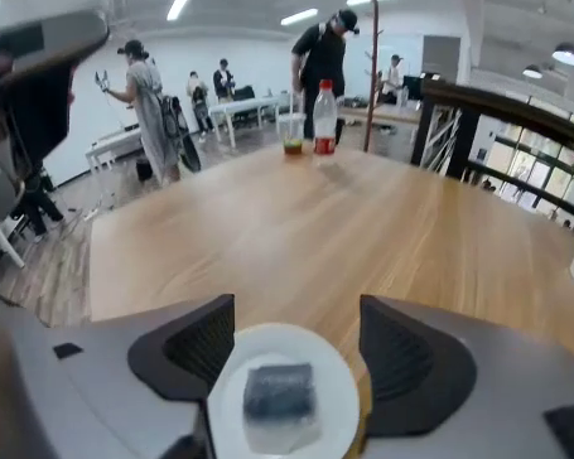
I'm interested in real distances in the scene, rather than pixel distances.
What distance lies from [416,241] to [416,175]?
28.4 cm

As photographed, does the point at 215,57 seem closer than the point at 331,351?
No

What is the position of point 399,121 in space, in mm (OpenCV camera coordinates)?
(854, -800, 1176)

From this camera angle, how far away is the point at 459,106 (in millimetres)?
388

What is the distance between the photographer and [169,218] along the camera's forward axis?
388 millimetres

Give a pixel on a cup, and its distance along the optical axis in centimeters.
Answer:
[292, 135], 60.9 centimeters

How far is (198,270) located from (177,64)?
6.36 meters

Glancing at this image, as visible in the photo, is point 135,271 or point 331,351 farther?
point 135,271

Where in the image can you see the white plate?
(329, 445)

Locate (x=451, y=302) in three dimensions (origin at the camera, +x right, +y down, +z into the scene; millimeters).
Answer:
(214, 102, 201)

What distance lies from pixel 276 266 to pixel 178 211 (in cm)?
28.4

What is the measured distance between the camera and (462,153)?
0.46 meters

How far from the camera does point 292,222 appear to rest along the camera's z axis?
35.3 cm

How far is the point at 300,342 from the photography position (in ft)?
0.61

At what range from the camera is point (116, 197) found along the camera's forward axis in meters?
2.80

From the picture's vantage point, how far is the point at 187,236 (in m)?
0.34

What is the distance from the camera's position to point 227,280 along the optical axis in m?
0.27

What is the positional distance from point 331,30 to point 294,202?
6.349 feet

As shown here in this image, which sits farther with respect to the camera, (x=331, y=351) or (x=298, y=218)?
(x=298, y=218)

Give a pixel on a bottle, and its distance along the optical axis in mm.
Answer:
[323, 125], 459 mm
